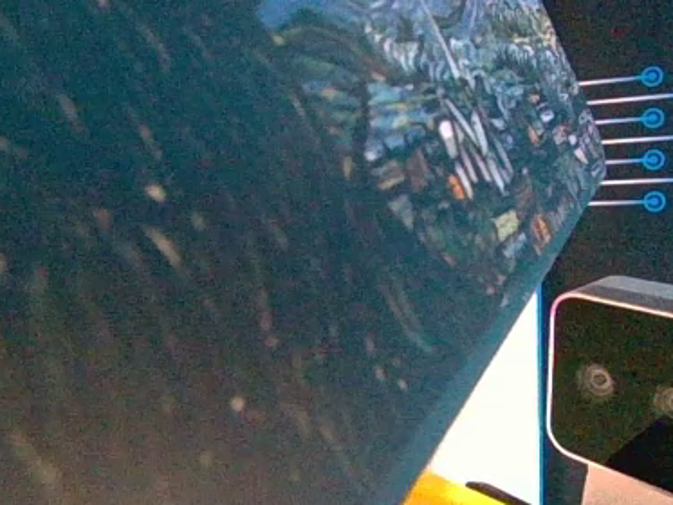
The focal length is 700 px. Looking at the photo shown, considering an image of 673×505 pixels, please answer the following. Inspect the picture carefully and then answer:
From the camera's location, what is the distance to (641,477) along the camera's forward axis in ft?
0.538

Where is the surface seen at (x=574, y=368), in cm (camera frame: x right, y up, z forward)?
(5.6, -2.8, 17.0)

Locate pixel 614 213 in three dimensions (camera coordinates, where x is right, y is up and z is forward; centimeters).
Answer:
(24.9, 3.5, 64.3)

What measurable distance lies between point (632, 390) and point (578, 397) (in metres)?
0.013

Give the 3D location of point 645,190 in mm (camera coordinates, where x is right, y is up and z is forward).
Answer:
(272, 55, 631)

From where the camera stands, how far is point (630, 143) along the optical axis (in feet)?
2.085

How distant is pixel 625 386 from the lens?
163 mm

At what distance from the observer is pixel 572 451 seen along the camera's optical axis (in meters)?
0.175

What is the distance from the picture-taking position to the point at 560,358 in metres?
0.172

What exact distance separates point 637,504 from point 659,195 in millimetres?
512

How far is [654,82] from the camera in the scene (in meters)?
0.625

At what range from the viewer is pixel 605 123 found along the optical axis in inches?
25.37

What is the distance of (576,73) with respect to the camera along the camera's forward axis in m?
0.655

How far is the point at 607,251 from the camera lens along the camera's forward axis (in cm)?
64.6
